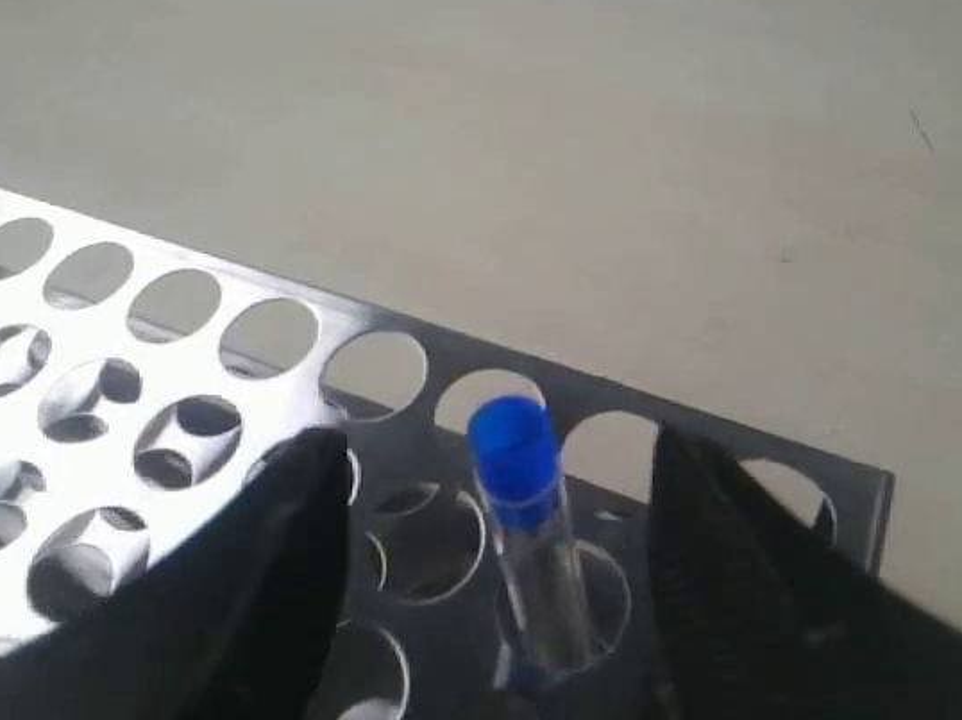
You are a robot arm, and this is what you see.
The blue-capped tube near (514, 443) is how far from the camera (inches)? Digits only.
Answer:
4.7
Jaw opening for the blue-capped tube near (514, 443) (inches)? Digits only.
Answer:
0.5
